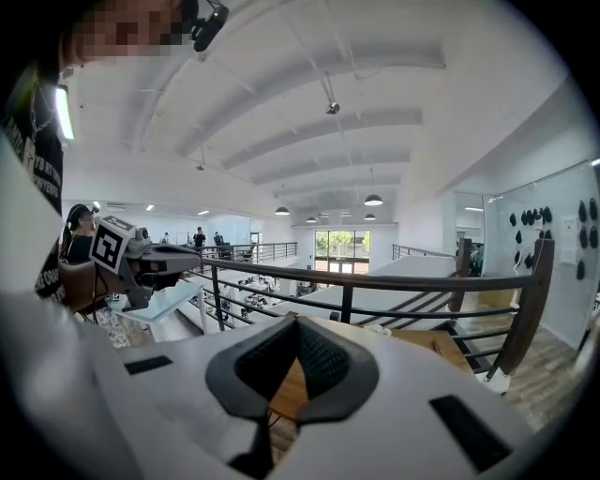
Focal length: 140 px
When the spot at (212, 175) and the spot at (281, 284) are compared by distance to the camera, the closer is the spot at (212, 175).
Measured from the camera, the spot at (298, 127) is 8.8 ft away.
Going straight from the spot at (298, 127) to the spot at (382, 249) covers 18.6 ft.
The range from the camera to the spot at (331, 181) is 17.4 ft.
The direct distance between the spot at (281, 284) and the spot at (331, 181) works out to 21.1 ft.
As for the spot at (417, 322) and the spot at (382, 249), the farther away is the spot at (382, 249).
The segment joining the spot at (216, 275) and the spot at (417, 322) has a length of 9.6 ft.
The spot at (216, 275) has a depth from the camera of 4.7 ft.
